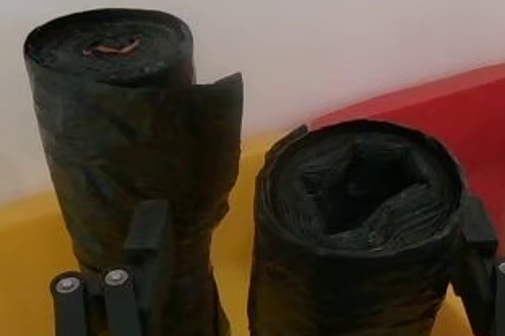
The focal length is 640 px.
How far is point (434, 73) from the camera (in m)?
0.383
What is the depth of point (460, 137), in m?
0.393
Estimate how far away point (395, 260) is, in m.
0.132
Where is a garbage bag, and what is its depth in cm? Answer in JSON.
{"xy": [133, 133], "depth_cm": 17.5}
